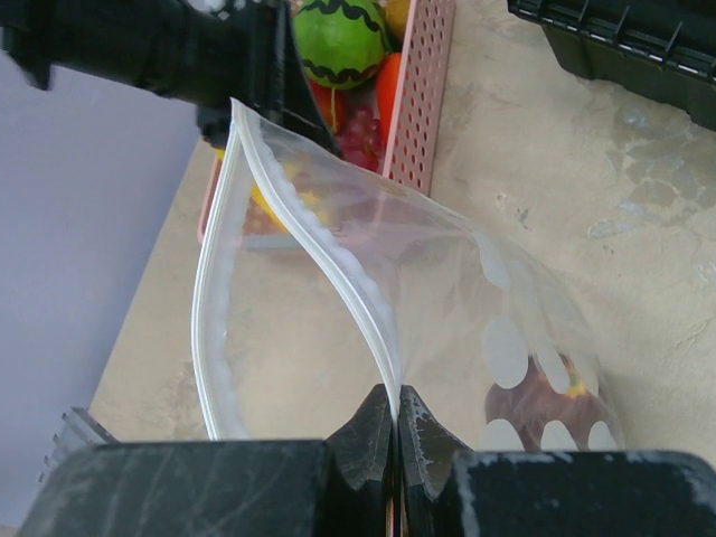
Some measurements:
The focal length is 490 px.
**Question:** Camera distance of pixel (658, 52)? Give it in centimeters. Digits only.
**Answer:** 24.7

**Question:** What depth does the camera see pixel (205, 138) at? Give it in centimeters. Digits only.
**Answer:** 36.5

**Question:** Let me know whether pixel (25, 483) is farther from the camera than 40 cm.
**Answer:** yes

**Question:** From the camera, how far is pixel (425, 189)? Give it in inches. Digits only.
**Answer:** 16.8

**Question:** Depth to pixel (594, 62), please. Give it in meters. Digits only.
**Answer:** 0.349

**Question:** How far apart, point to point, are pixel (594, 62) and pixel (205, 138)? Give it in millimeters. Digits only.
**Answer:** 294

